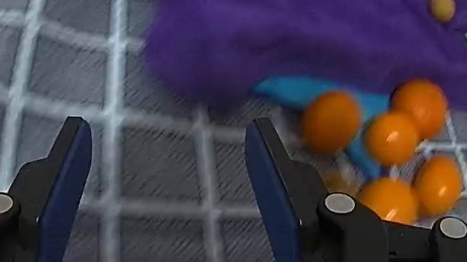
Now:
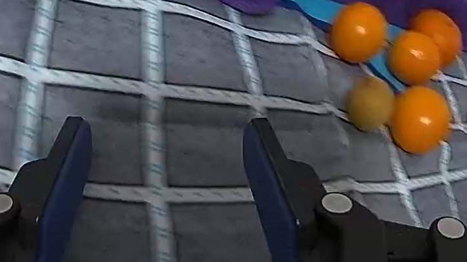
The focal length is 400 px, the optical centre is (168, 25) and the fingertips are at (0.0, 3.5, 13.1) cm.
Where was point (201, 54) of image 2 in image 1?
[159, 169]
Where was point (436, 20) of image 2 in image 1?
[420, 92]
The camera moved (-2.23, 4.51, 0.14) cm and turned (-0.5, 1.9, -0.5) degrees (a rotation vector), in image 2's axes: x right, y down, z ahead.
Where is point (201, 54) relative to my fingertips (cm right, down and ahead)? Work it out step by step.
In image 1: (159, 169)
Lens distortion: small
Without the rotation = (159, 169) rotated by (0.5, -1.9, 0.5) degrees = (145, 165)
Disparity in y = 165 - 54 = 111 px
Pixels from centre = 165 - 25 = 140 px
Depth = (focal length × move down - pixels from centre × move ahead) / disparity = (400 × 4.51 - 140 × 0.14) / 111 = (1804 - 19.6) / 111 = 1784.4 / 111 = 16.1 cm
Right of the camera = (x - centre x) × depth / focal length = (201 - 168) × 16.1 / 400 = 1.3 cm
Down from the camera = (y - centre y) × depth / focal length = (54 - 25) × 16.1 / 400 = 1.2 cm
From the fingertips = (right, down, depth) - fingertips = (1.3, 1.2, 16.1) - (0.0, 3.5, 13.1) = (1.3, -2.3, 3.0) cm
Would the fingertips close on that exact spot? no
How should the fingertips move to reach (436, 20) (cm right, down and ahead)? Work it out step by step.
In image 1: (420, 92)
Lens distortion: too large to triangulate
Estimated depth ≈ 21.7 cm
Right of the camera ≈ 17.4 cm
Down from the camera ≈ -0.4 cm
From the fingertips = (right, down, depth) - fingertips = (17.4, -0.4, 21.7) - (0.0, 3.5, 13.1) = (17.4, -3.9, 8.6) cm
Would the fingertips close on that exact spot? no
